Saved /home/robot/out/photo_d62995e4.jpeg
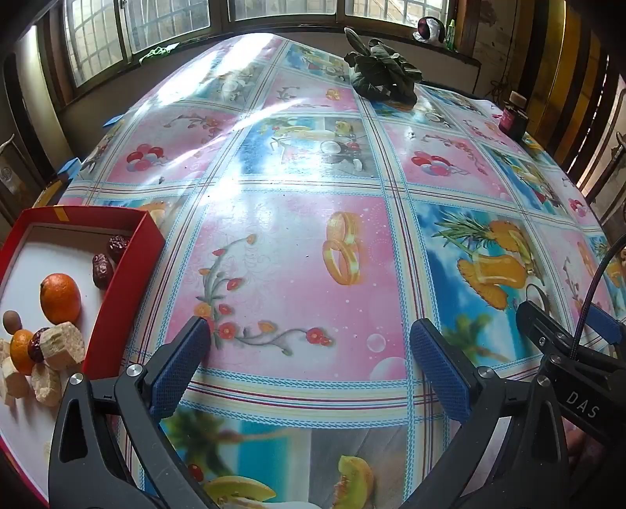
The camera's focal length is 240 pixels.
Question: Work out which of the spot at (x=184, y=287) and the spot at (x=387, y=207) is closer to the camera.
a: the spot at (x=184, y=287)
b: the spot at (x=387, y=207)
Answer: a: the spot at (x=184, y=287)

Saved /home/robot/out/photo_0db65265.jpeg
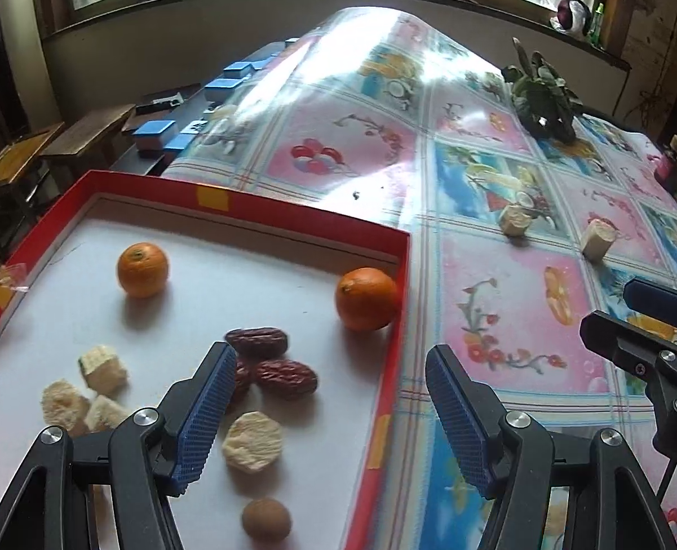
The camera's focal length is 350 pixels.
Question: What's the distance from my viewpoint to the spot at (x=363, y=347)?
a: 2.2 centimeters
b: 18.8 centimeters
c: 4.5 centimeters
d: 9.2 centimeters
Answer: b: 18.8 centimeters

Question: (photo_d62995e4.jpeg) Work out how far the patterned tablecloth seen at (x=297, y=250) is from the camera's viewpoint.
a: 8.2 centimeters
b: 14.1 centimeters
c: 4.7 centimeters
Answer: b: 14.1 centimeters

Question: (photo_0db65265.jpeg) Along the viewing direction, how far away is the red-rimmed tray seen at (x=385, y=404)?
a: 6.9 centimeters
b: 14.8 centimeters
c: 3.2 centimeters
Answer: b: 14.8 centimeters

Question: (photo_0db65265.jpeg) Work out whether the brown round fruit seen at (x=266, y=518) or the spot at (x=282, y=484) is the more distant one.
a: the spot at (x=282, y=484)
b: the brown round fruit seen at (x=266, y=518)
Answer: a: the spot at (x=282, y=484)

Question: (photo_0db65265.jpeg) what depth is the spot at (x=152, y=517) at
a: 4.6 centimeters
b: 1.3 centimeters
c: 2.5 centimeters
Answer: a: 4.6 centimeters

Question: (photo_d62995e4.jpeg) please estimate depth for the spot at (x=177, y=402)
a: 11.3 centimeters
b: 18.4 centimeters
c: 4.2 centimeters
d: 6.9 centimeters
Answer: d: 6.9 centimeters

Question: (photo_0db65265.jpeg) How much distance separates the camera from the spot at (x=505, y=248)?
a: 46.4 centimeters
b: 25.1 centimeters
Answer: b: 25.1 centimeters

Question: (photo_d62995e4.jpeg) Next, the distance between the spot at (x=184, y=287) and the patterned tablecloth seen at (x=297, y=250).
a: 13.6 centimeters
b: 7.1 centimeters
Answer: b: 7.1 centimeters

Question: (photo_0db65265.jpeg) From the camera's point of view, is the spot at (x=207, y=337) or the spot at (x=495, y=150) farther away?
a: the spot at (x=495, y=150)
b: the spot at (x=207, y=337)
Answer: a: the spot at (x=495, y=150)

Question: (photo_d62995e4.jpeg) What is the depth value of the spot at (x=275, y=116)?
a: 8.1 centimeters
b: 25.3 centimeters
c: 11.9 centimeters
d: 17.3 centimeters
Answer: b: 25.3 centimeters

